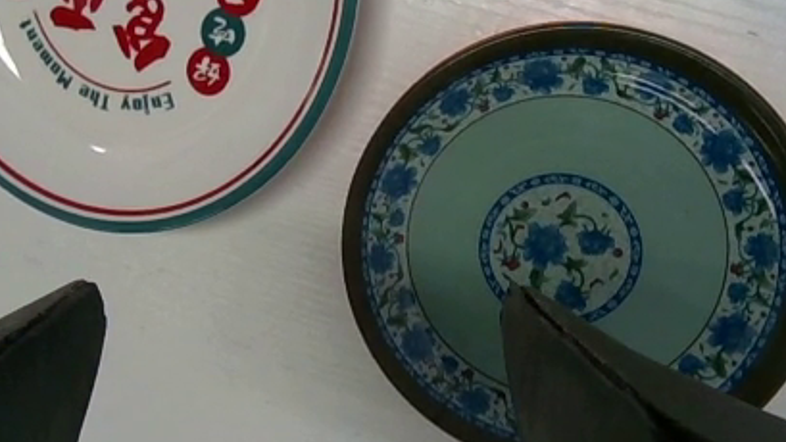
Question: Should a person facing the camera turn right to look at the blue-green patterned plate seen at x=590, y=166?
Answer: no

Question: To centre the blue-green patterned plate seen at x=590, y=166, which direction would be counterproductive to pan, right or left?
Answer: left

